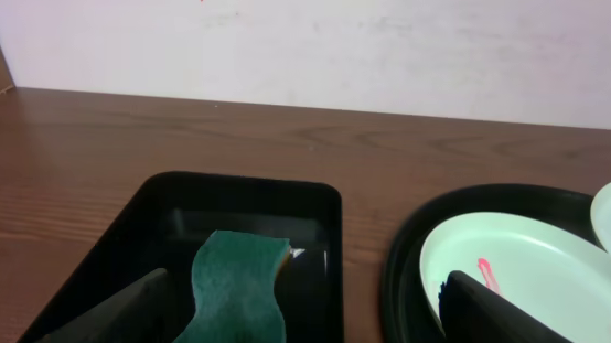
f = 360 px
Which of the plate near (x=553, y=274) and the green sponge near (x=234, y=331) is the more distant one from the gripper's fingertips?

the plate

With respect to the green sponge near (x=234, y=331), where is the small rectangular tray near (x=185, y=205) in depth from the camera: farther or closer?

farther

Taking the small rectangular tray near (x=185, y=205) as the fixed target, in which direction, right or left, must the plate near (x=553, y=274) travel within the frame?

left

In the image, should the small rectangular tray near (x=185, y=205) move up or down to reach the plate near (x=553, y=274)?

down

